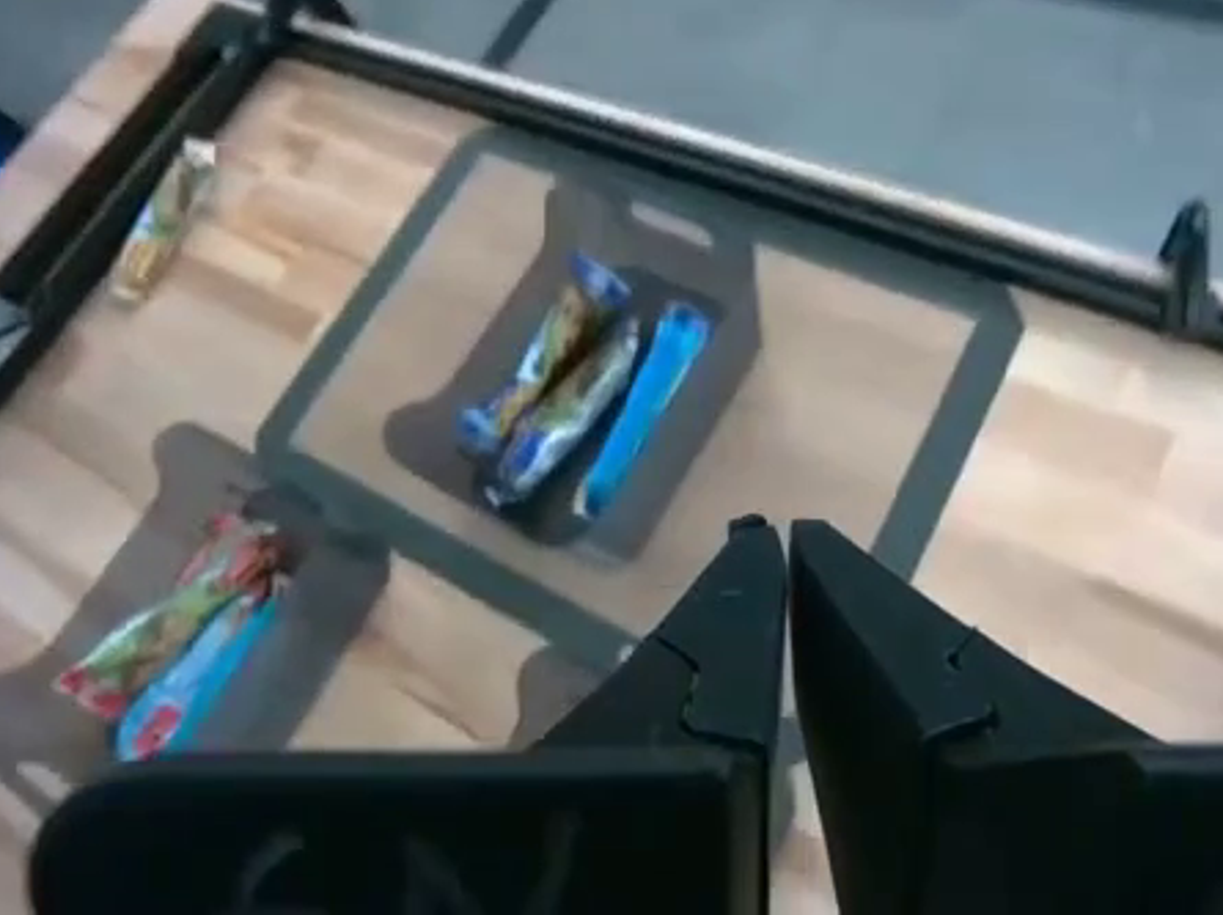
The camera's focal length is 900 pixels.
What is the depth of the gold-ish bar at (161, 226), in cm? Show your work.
Physical size ≈ 13.5 cm
Opposite edges: (123, 297), (209, 140)
Size in pixels = √((209 - 123)² + (297 - 140)²) = 179 px
Depth = focal length × physical size / size in pixels = 900 × 13.5 / 179 = 67.9 cm
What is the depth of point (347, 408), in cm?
58.5
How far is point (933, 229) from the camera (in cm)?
53.2
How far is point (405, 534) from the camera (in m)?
0.540
